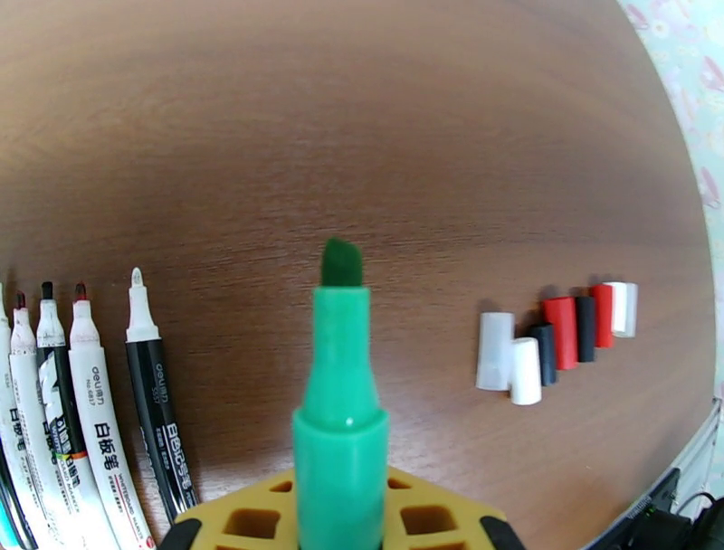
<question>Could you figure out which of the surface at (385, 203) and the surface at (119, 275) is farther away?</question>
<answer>the surface at (385, 203)</answer>
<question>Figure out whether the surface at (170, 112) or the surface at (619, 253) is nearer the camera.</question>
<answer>the surface at (170, 112)</answer>
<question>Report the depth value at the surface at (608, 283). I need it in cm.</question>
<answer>20.2 cm</answer>
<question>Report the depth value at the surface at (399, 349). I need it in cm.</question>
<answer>16.0 cm</answer>
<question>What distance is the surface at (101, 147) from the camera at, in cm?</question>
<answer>13.1 cm</answer>
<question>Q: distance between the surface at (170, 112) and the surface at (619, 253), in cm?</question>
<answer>28.7 cm</answer>
